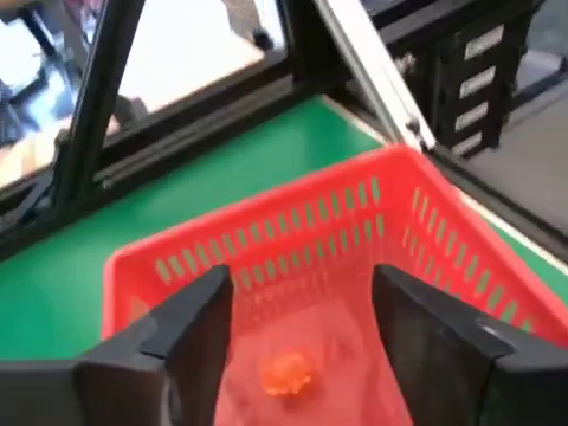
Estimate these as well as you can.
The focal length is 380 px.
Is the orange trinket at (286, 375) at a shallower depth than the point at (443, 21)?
yes
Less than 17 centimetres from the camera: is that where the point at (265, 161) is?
no
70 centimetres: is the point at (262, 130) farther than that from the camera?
no
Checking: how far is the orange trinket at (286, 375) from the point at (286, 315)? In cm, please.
The orange trinket at (286, 375) and the point at (286, 315) sit about 3.1 centimetres from each other.
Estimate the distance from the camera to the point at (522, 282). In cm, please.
The point at (522, 282) has a depth from the camera of 11.8 centimetres.
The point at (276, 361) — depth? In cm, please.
Relative to the camera, the point at (276, 361) sits at a depth of 17.3 centimetres.
